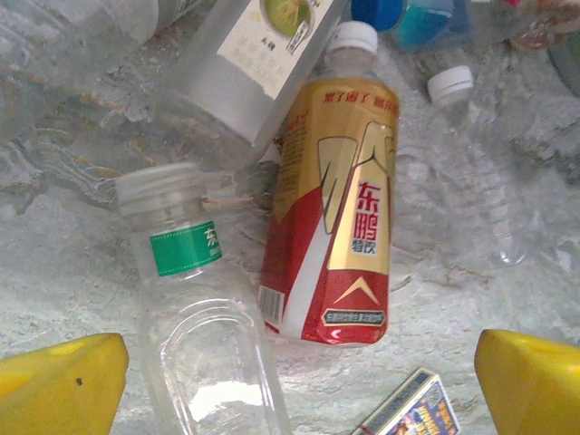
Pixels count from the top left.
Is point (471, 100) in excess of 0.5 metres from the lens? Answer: no
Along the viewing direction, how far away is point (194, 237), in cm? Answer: 16.1
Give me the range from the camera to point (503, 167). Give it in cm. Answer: 33.9
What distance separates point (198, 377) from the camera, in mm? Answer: 153
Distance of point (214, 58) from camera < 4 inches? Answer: no
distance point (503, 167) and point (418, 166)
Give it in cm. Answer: 11.2
